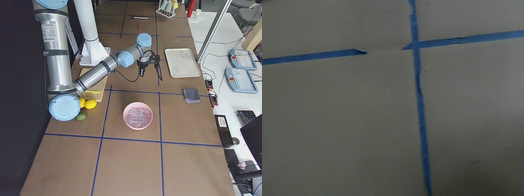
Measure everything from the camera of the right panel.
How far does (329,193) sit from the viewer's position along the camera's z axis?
1.329ft

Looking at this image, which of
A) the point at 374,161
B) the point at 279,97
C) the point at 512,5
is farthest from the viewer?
the point at 279,97

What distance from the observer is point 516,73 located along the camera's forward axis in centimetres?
34.6

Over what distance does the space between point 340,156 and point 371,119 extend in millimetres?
76

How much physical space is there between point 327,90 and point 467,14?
233mm

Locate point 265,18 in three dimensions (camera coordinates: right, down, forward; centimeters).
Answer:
(-20.3, -12.8, 41.7)

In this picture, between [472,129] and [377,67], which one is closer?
[472,129]

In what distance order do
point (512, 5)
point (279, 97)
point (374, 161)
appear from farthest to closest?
point (279, 97) → point (374, 161) → point (512, 5)

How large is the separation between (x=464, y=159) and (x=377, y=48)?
8.00 inches

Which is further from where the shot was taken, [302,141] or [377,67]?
[302,141]

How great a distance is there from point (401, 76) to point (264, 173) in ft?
0.898

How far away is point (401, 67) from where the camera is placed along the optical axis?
1.237 ft

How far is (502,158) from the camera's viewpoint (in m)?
0.353

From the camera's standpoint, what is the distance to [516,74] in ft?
1.136

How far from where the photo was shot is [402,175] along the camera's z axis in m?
0.382

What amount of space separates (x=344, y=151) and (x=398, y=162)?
85mm

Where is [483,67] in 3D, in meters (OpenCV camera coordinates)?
(0.126, -0.043, 0.354)

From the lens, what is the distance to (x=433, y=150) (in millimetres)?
372

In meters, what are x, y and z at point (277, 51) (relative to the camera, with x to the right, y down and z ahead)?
(-0.183, -0.073, 0.415)

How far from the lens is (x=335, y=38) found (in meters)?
0.395

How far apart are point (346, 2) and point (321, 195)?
0.975ft

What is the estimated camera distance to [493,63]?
0.351m

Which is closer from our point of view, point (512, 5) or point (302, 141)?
point (512, 5)
